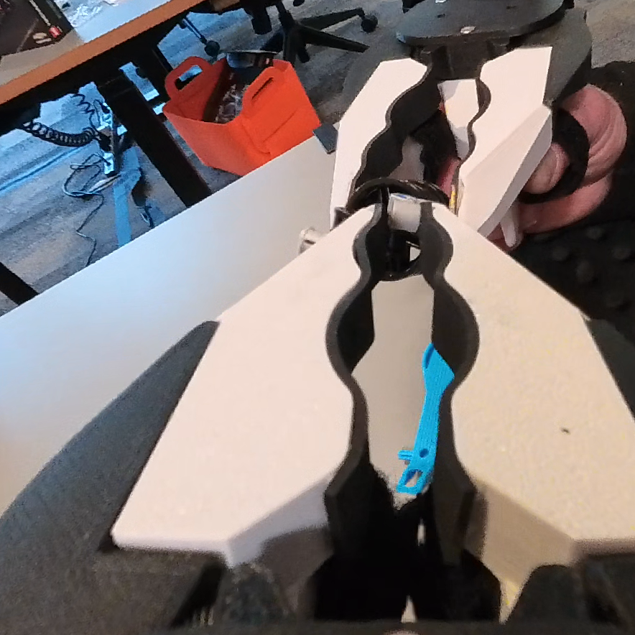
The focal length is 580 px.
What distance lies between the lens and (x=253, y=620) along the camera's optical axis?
6.0 cm

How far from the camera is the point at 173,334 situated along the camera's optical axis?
426 mm

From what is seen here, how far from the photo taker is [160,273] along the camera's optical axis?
1.573ft

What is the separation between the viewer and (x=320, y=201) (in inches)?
17.71

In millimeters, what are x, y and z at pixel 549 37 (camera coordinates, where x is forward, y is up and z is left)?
(203, 108, -90)

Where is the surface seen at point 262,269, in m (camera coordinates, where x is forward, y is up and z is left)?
(0.430, 0.037, 0.036)

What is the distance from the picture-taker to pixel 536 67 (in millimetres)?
190

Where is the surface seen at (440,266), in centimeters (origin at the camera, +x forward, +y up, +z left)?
(11.1, 1.0, -2.5)

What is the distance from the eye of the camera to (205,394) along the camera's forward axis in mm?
86

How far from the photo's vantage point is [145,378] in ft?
0.295

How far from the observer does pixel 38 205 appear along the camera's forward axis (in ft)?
8.247

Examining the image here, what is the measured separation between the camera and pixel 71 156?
8.802ft
